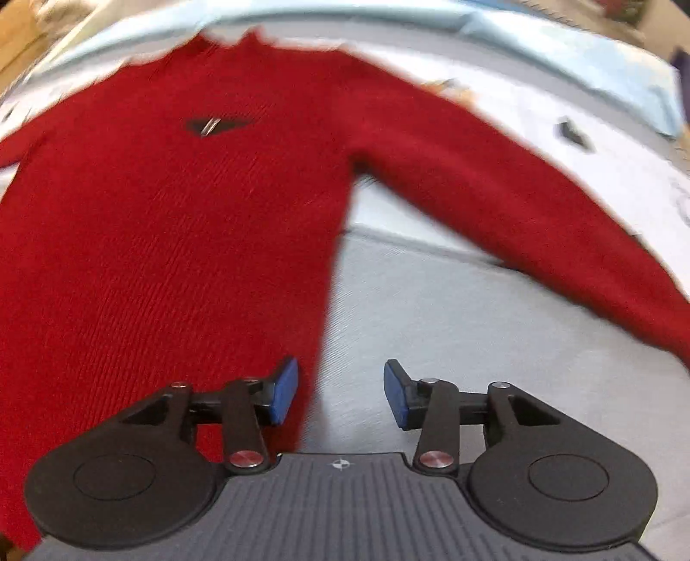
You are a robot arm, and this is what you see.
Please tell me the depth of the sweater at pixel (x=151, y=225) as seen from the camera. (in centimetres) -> Roughly 20.8 cm from the viewpoint.
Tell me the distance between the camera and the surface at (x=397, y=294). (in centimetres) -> 20.8 cm or so.
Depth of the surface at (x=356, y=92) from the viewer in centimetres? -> It's 28.5 cm away.
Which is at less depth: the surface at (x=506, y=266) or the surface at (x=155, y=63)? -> Going with the surface at (x=506, y=266).
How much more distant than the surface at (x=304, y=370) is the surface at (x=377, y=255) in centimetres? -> By about 3.8 cm.
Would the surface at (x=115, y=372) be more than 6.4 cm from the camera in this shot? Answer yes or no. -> Yes
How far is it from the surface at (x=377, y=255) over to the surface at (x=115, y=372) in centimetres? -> Estimated: 18.4 cm.
